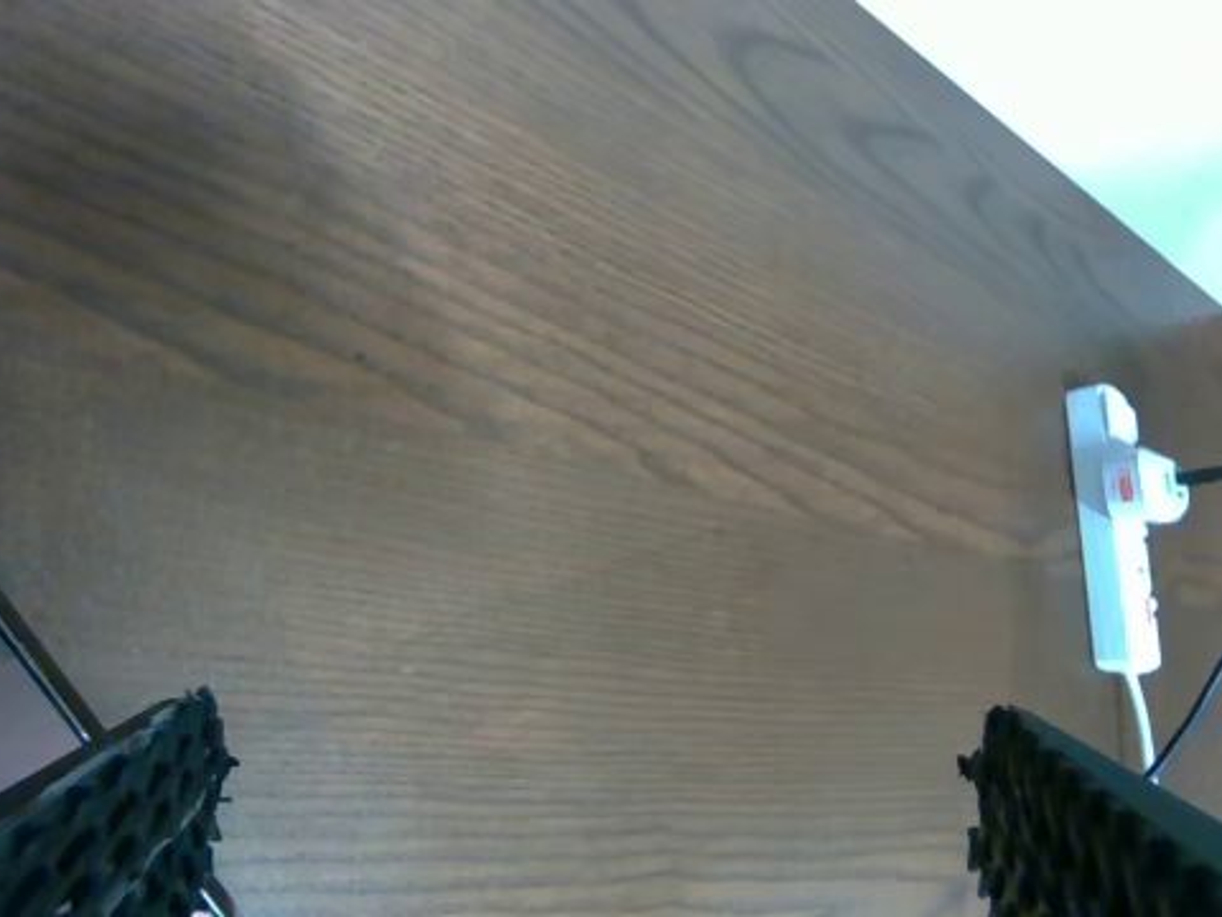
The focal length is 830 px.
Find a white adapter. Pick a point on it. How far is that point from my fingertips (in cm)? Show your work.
Where the fingertips would meet: pixel (609, 752), depth ~ 9.5 cm
White adapter: pixel (1129, 492), depth ~ 57.3 cm
Forward = object depth - fingertip depth = 57.3 - 9.5 = 47.8 cm
Right of the fingertips ~ 35.8 cm
Down from the fingertips ~ -1.1 cm
Distance = sqrt(forward**2 + right**2 + down**2) = sqrt(47.8**2 + 35.8**2 + (-1.1)**2) = 59.7 cm
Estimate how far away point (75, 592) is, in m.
0.219
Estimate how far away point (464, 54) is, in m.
0.332
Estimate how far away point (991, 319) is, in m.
0.581
